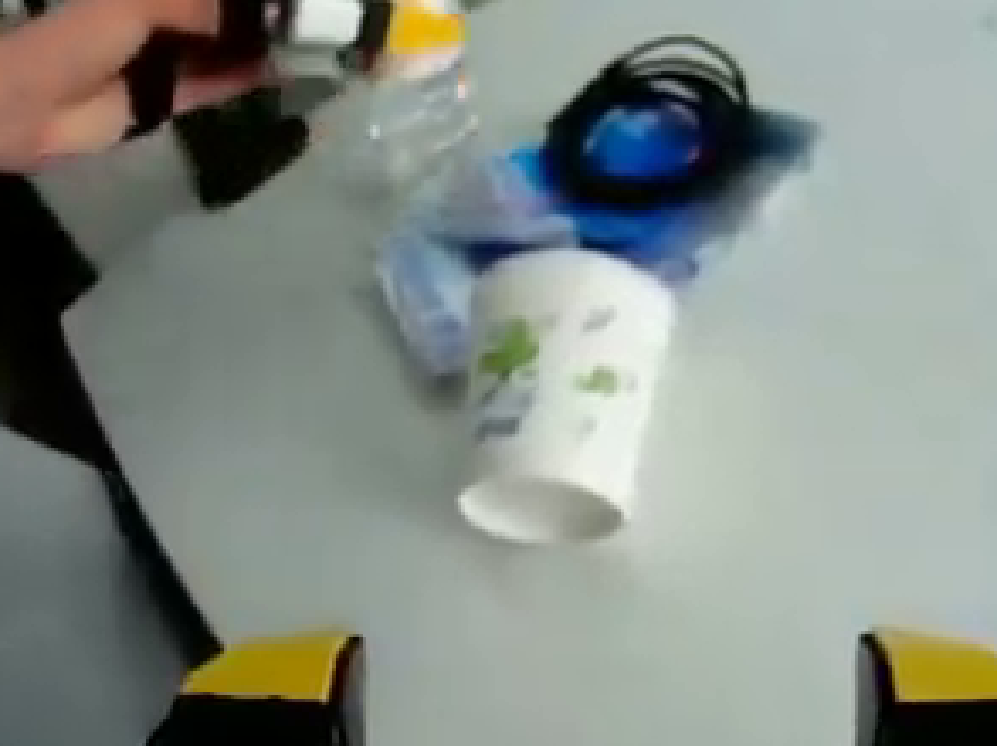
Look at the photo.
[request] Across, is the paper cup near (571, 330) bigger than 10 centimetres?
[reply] No.
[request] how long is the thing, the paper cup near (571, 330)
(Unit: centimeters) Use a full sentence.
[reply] The overall length of the paper cup near (571, 330) works out to 9.6 centimetres.
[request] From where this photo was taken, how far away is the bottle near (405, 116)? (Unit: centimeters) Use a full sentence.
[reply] Seen from the camera, the bottle near (405, 116) lies at a depth of 37.9 centimetres.
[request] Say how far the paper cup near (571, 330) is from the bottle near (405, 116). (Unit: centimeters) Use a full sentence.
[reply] The bottle near (405, 116) lies at a distance from the paper cup near (571, 330) of about 21.5 centimetres.
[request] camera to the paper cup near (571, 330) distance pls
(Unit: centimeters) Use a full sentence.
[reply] The estimated depth of the paper cup near (571, 330) from the camera is 22.5 centimetres.
